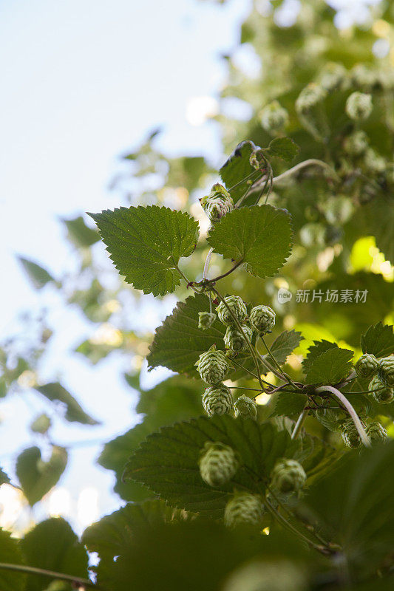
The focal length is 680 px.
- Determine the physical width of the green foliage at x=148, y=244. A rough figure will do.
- 61mm
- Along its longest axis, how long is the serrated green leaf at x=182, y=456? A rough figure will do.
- 111mm
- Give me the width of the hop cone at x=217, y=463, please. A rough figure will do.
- 23mm
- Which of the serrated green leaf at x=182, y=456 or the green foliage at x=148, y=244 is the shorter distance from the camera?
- the serrated green leaf
